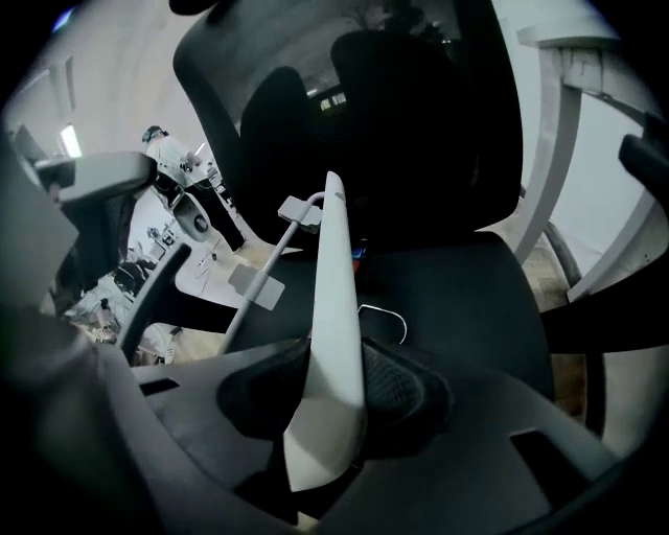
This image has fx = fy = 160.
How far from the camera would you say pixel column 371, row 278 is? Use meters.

0.25

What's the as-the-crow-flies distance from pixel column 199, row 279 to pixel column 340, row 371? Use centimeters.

226

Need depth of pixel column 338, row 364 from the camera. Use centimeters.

9

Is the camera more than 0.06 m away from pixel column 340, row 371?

yes

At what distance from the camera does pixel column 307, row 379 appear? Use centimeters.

8

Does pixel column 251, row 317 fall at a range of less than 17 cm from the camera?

no

